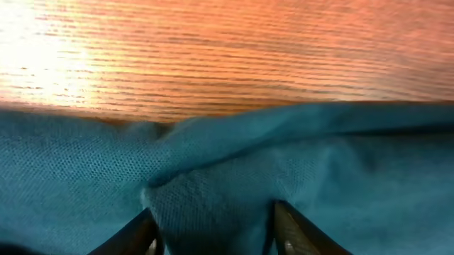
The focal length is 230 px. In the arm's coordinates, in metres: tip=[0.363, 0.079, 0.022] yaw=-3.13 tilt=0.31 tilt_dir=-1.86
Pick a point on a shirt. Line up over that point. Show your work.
Shirt: pixel (212, 198)
Spot straight below the gripper: (224, 211)
Error right in the picture: about -0.006 m
Error up in the picture: about 0.007 m
Picture right, in the arm's axes = (cos(yaw), sin(yaw)) = (cos(-3.13), sin(-3.13)) = (-1.000, -0.012)
Picture up, in the arm's axes = (-sin(yaw), cos(yaw)) = (0.012, -1.000)
Move = error right * picture right + error up * picture up = -0.006 * (-1.000, -0.012) + 0.007 * (0.012, -1.000) = (0.006, -0.007) m
New position = tip + move = (0.363, 0.079) + (0.006, -0.007) = (0.369, 0.072) m
Distance to move = sqrt(0.006^2 + (-0.007)^2) = 0.009 m
Lined up already (within 0.02 m)? 0.009 < 0.02, so yes
